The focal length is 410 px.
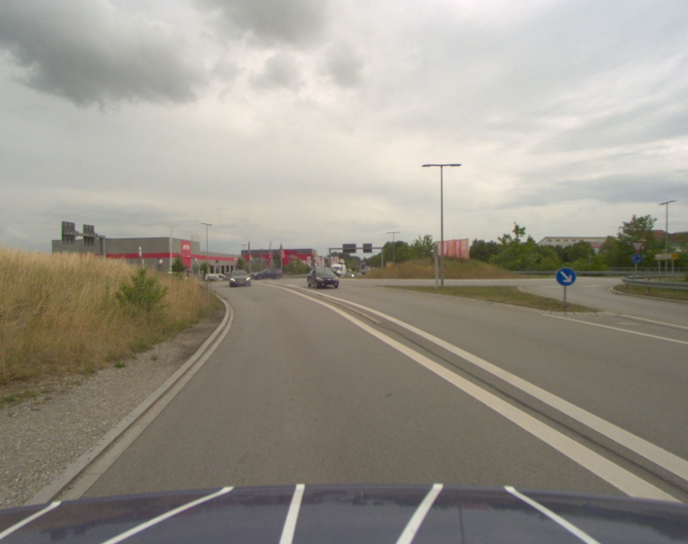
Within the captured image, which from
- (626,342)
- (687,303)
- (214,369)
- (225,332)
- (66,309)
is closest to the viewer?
(214,369)

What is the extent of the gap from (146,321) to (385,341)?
567 centimetres

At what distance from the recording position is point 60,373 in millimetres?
5716

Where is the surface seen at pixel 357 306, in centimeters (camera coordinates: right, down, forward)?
(44, 150, 1765)

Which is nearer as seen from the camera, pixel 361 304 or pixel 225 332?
pixel 225 332

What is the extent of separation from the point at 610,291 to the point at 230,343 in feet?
81.1

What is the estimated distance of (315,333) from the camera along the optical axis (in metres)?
10.9

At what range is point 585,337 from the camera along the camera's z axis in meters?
9.50

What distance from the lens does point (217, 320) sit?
45.5 ft

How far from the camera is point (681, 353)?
25.5 feet

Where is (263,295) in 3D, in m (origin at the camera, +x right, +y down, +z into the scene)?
(-5.53, 1.54, 26.45)

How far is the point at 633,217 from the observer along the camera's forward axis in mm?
67710

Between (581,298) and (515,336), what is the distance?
12739 millimetres

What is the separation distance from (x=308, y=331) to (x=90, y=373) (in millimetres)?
5725

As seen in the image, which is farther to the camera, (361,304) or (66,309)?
(361,304)

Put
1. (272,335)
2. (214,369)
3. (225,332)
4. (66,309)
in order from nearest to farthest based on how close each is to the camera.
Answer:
(214,369)
(66,309)
(272,335)
(225,332)

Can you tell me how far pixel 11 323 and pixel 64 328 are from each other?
906 mm

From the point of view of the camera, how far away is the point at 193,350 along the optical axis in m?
8.46

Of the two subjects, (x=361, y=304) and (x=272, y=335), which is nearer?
(x=272, y=335)

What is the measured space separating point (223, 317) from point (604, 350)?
1141 centimetres

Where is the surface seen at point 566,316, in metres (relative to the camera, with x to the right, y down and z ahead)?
(6.38, 1.31, 12.72)

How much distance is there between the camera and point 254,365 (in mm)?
7414

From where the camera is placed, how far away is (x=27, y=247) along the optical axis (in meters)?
19.0
